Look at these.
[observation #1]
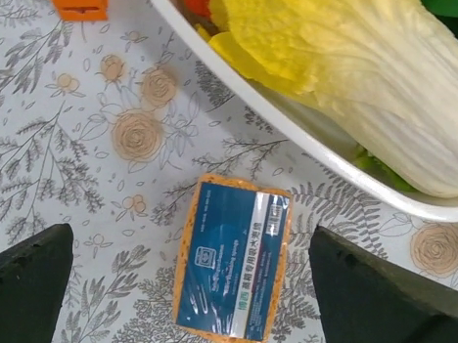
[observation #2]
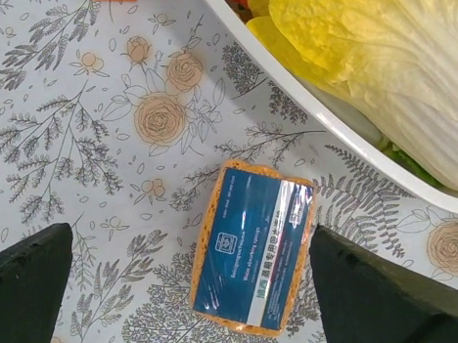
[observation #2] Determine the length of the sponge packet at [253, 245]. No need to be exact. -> 0.11 m, roughly.
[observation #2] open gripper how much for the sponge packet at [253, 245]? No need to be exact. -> About 0.07 m, judging by the image.
